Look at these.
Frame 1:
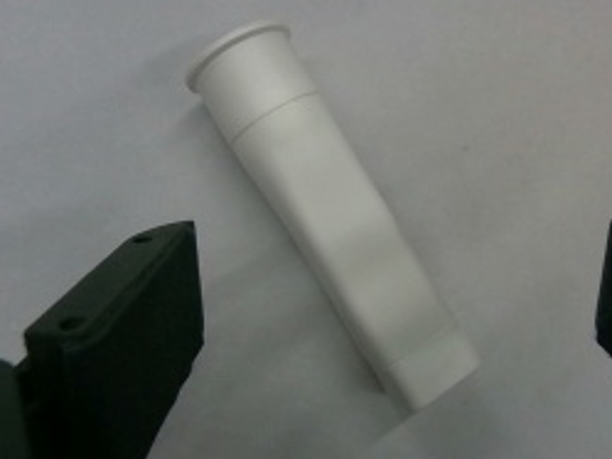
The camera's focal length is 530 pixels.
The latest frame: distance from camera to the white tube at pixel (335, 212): 112 millimeters
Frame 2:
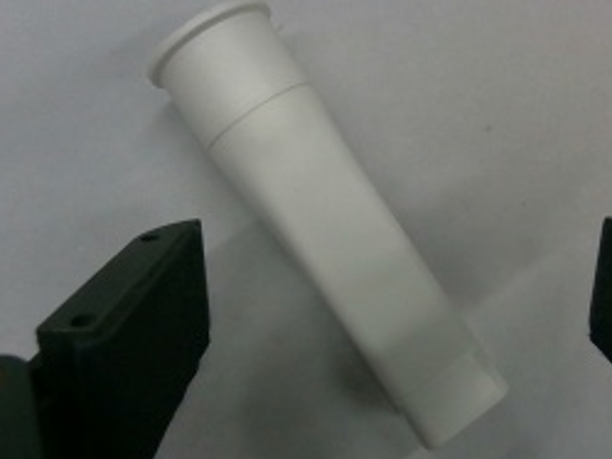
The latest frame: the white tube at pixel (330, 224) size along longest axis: 87 millimeters
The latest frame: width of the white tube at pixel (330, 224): 20 millimeters
